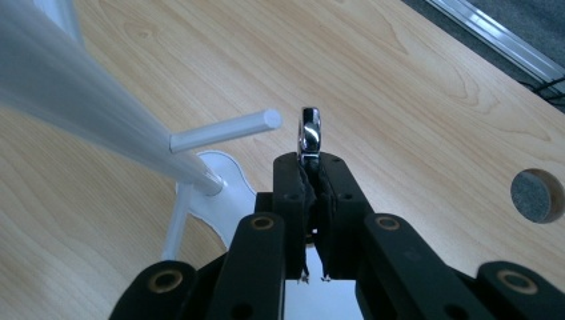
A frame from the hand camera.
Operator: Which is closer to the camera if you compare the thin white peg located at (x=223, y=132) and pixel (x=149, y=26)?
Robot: The thin white peg located at (x=223, y=132), I think.
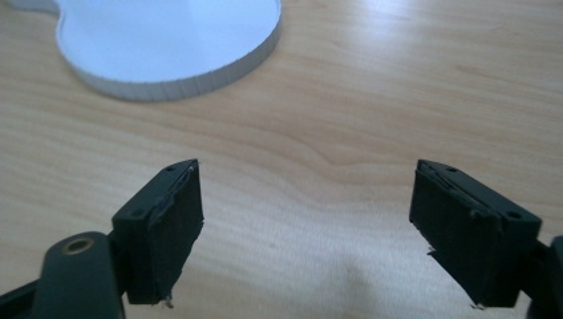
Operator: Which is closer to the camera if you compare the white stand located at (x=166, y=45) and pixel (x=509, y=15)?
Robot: The white stand located at (x=166, y=45), I think.
